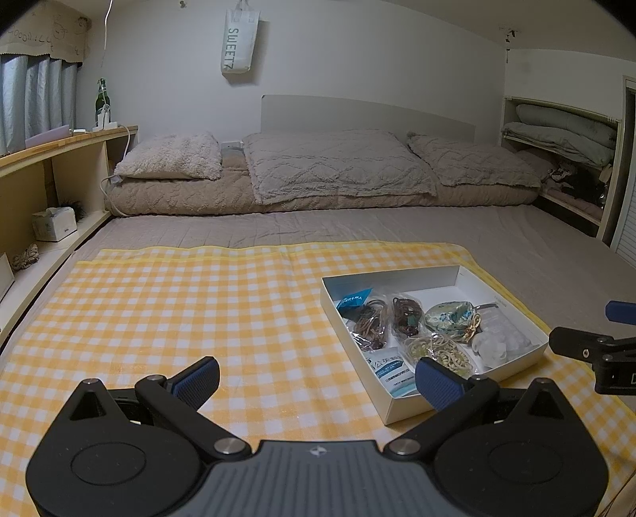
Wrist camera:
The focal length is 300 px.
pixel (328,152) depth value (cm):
102.9
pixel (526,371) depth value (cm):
36.9
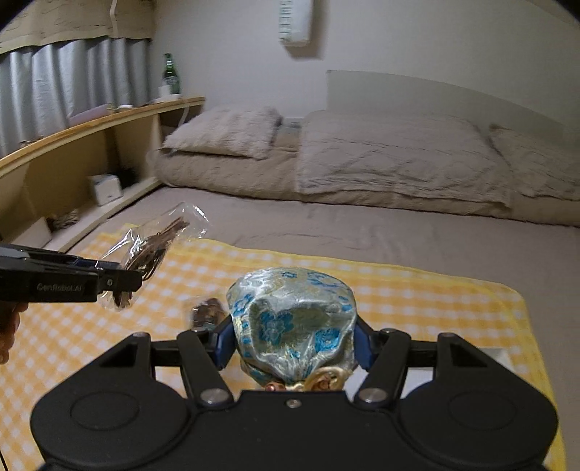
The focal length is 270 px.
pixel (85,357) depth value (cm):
30.6
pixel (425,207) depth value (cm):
72.0
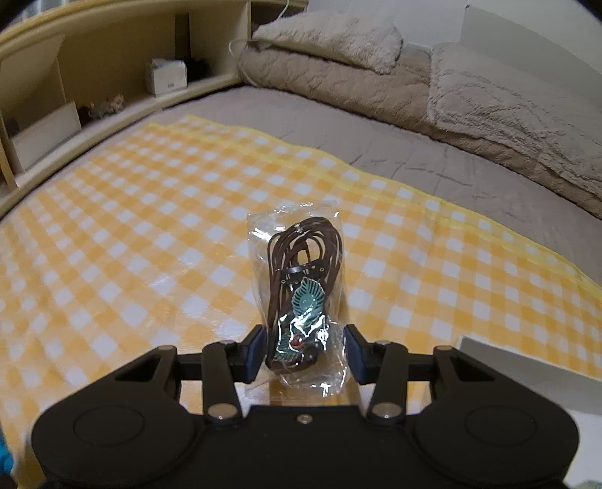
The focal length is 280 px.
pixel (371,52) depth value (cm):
53.7
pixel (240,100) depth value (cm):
57.1
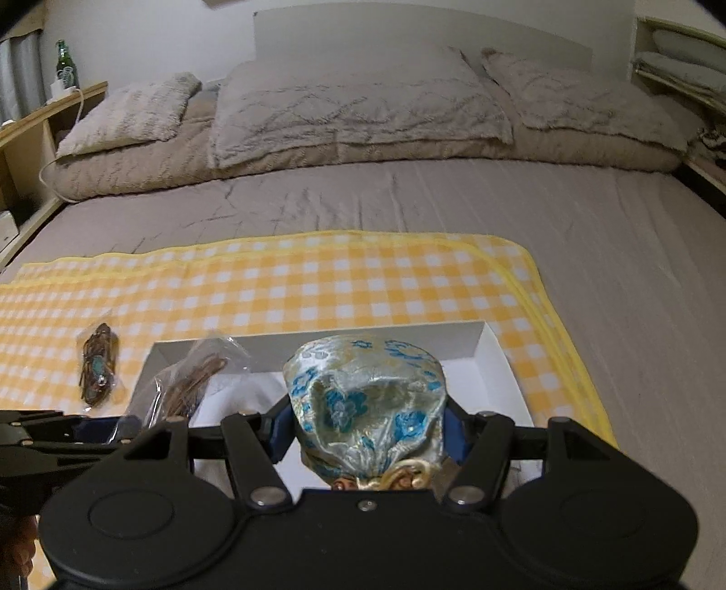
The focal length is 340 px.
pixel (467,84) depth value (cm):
66.1
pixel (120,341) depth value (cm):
33.9
